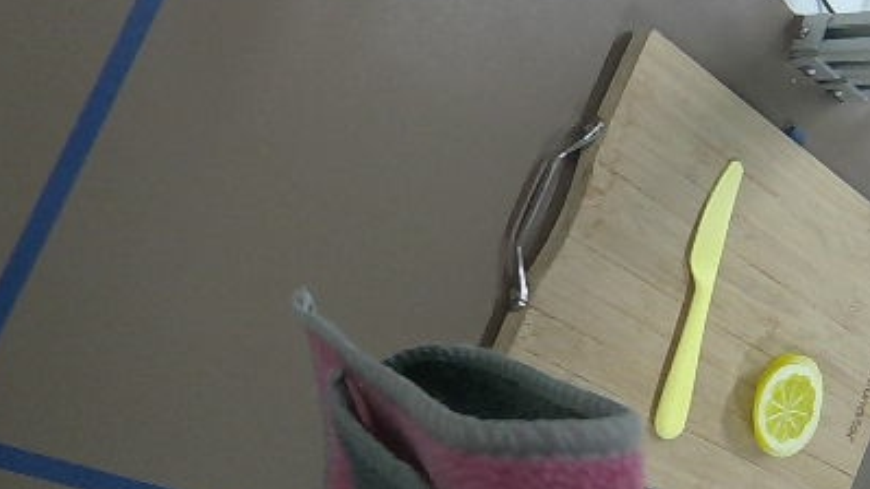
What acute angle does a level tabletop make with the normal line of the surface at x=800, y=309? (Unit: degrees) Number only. 89
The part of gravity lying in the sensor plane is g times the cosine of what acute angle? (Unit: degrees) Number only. 60
